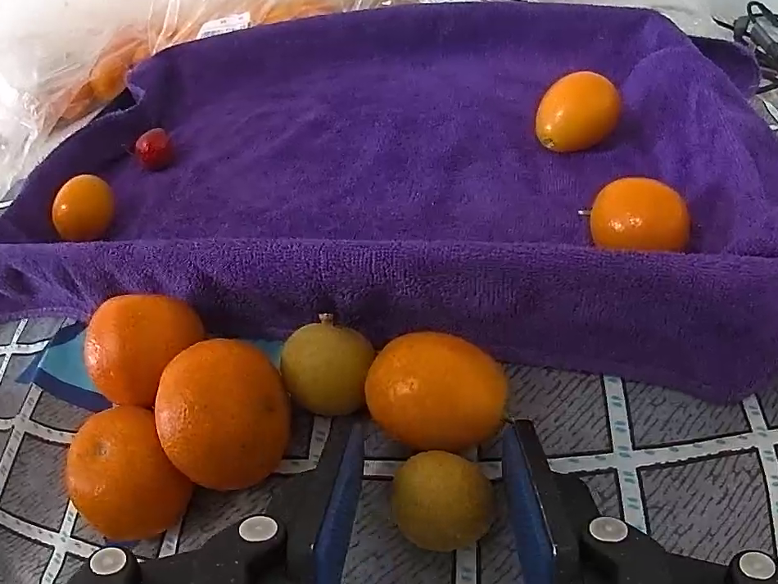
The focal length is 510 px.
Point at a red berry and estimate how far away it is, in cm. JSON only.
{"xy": [151, 148], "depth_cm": 22.8}
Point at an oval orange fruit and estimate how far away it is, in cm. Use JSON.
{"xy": [219, 407], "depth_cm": 11.2}
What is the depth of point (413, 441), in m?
0.122
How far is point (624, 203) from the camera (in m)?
0.146
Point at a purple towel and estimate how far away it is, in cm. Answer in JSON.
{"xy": [361, 167], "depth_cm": 21.1}
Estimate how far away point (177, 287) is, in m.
0.151
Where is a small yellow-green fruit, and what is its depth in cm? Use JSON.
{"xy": [443, 500], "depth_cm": 10.7}
